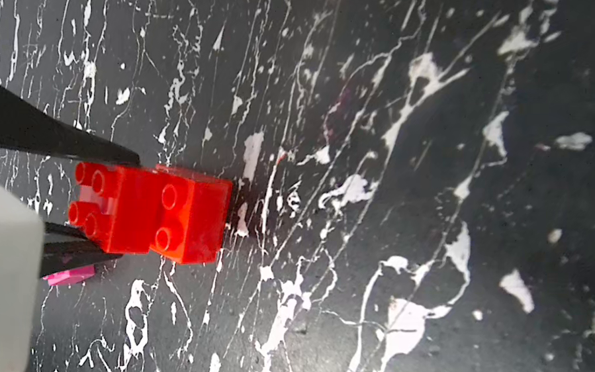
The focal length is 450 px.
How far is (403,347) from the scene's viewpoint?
0.156 metres

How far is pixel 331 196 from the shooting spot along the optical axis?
6.99 inches

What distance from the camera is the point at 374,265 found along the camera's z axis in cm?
16.5

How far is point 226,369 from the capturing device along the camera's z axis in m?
0.201

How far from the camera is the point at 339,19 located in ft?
0.602

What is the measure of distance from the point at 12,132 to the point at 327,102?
0.113 m

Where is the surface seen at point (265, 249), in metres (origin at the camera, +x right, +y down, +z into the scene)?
(-0.015, 0.026, 0.193)

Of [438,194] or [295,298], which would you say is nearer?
[438,194]

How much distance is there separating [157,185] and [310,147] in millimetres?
63

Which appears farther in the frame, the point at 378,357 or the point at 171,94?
the point at 171,94

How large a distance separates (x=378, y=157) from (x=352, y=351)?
2.62 inches

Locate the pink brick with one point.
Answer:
(71, 277)

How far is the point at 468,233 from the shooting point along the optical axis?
0.490 ft

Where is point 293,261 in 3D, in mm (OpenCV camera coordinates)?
(-3, 30, 185)

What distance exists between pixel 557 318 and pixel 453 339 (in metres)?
0.028

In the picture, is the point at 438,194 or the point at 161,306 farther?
the point at 161,306

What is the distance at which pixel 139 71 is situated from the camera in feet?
0.849

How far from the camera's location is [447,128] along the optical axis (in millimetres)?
157
